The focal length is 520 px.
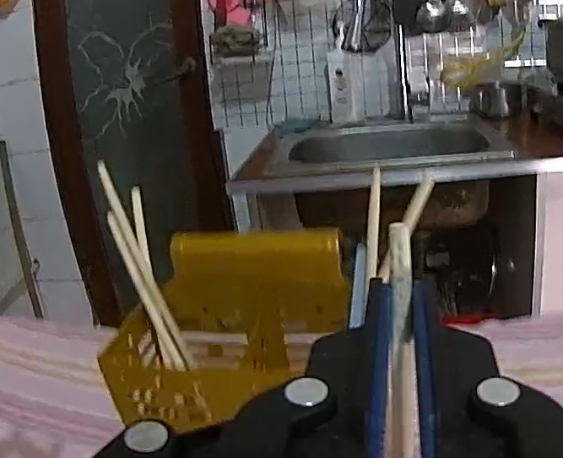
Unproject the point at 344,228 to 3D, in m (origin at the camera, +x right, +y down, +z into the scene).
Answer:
(0.137, -0.001, 1.128)

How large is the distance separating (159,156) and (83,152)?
0.30 m

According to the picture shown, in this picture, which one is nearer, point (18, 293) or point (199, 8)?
point (199, 8)

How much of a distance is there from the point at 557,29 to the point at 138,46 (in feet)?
4.02

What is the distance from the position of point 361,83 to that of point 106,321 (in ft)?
4.33

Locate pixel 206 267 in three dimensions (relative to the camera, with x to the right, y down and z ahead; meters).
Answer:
(-0.046, 0.024, 0.315)

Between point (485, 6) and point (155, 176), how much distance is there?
115.2cm

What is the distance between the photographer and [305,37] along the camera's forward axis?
142.1 cm

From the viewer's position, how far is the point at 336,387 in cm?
8.3

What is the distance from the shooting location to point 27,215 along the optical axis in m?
1.82

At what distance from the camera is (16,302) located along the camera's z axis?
1.76 m

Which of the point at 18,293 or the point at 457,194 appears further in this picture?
the point at 18,293

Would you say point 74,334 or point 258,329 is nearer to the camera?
point 258,329

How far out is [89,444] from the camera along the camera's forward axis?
36.9cm

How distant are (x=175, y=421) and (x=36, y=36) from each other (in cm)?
169.2

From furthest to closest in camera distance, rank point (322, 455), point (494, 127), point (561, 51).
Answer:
point (494, 127) → point (561, 51) → point (322, 455)

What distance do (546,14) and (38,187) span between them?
1.80m

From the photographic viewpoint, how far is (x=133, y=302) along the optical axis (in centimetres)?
190.3

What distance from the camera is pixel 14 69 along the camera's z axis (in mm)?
1618

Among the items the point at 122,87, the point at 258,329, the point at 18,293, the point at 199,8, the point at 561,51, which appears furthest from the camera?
the point at 18,293

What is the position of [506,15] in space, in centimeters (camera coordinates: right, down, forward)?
(62.5, -60.1, 128.1)

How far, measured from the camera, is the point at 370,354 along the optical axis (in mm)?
90

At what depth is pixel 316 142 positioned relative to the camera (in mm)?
1258
